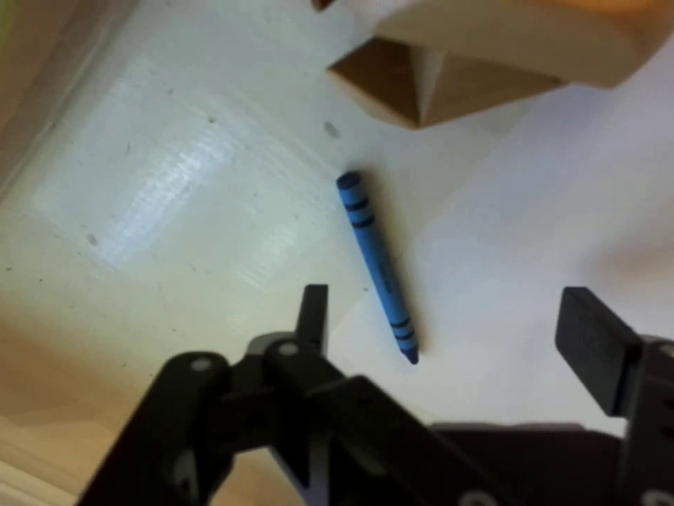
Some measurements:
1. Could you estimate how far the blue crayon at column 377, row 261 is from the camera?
168 millimeters
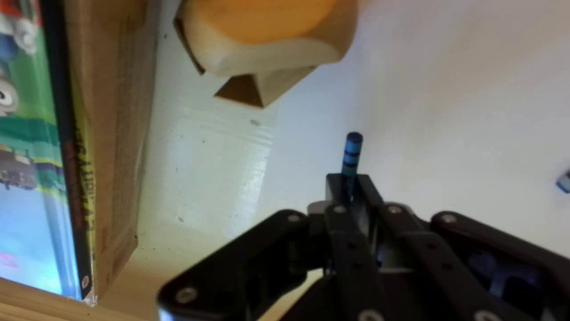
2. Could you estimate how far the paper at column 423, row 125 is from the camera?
173 millimeters
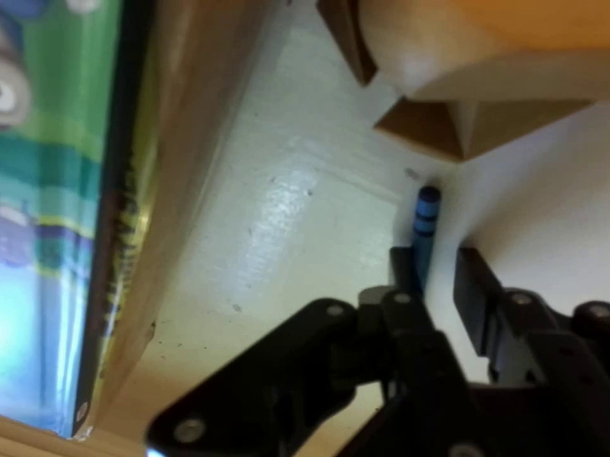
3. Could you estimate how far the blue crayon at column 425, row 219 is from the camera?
154 millimeters
